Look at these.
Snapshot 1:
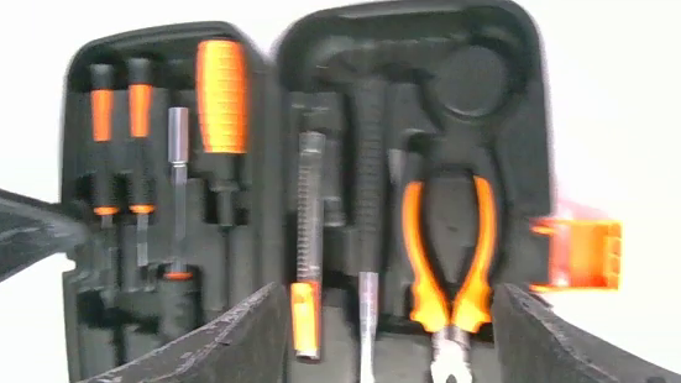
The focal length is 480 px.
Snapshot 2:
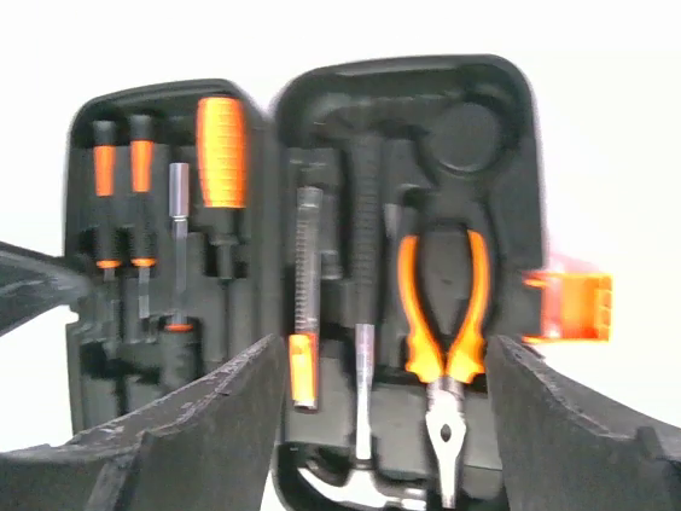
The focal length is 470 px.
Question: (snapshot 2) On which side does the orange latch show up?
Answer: Right

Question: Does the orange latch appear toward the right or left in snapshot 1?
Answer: Right

